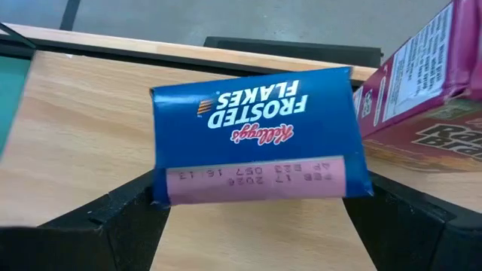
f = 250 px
**Question:** how far is the pink box at <429, 83> off the gripper centerline, left or right?
(A) 59 millimeters to the left
(B) 59 millimeters to the right
**Answer:** B

**Question:** how far is the blue cereal box at <252, 129> off the gripper centerline, left or right?
**Answer:** 6 millimeters to the left

**Question:** From the gripper's perspective, how far above or below its aim is the blue cereal box at <252, 129>?
(A) 31 millimeters down
(B) 31 millimeters up
**Answer:** B

